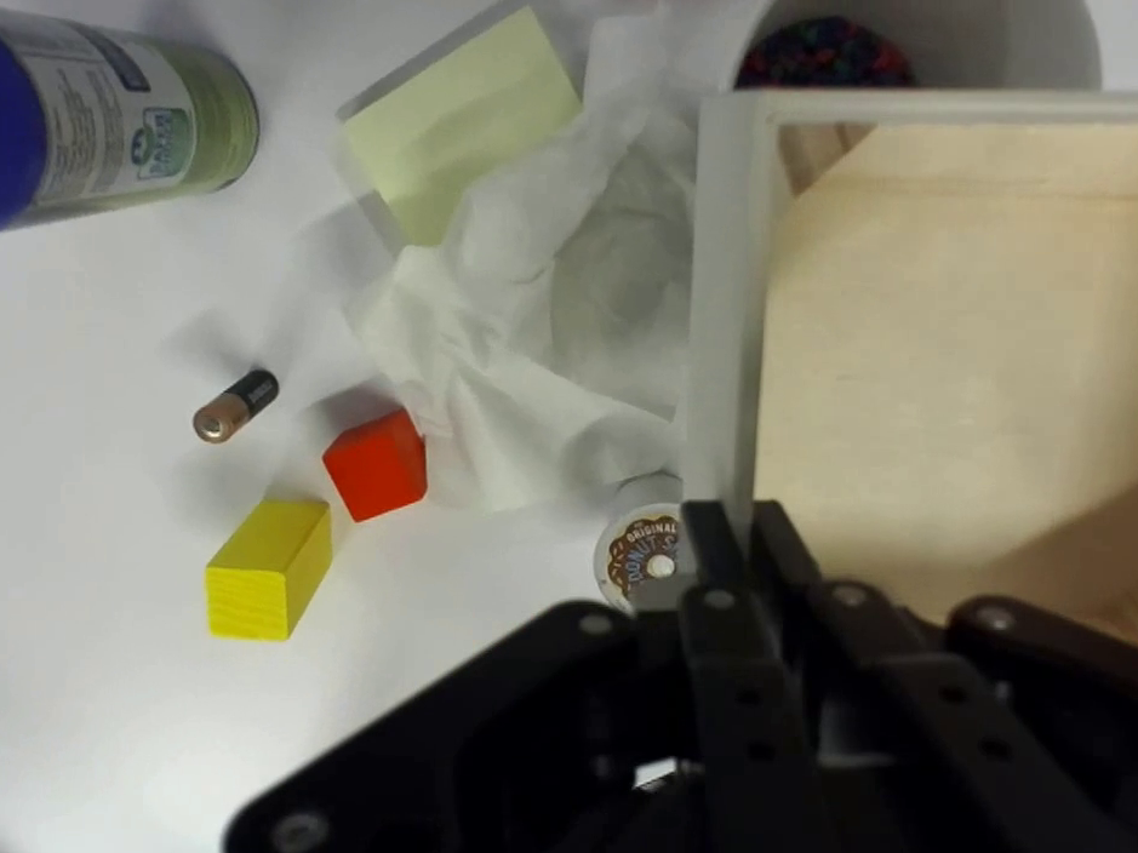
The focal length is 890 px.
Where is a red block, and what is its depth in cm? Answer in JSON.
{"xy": [378, 465], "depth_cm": 32.0}
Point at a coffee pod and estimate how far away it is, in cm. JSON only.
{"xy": [636, 559], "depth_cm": 31.6}
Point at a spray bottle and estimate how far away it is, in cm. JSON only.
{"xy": [110, 115], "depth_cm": 21.2}
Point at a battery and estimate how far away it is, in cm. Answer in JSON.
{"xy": [236, 406], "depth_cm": 30.3}
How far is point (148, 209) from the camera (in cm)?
31.7
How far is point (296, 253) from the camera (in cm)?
32.3
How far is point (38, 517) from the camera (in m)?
0.363
